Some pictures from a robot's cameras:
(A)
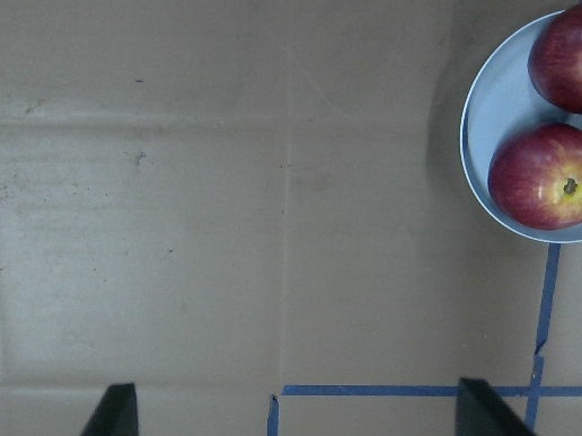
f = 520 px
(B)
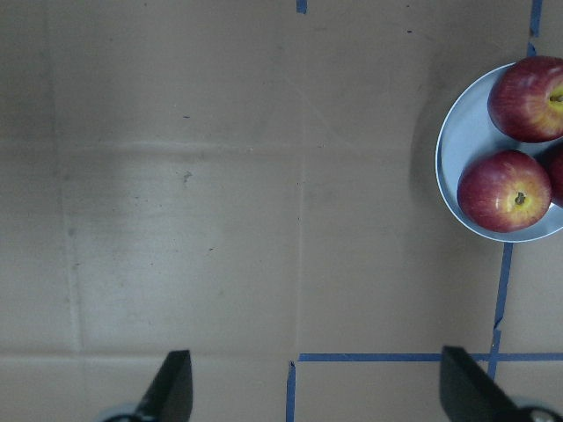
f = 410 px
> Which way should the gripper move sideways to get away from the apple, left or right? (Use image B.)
Left
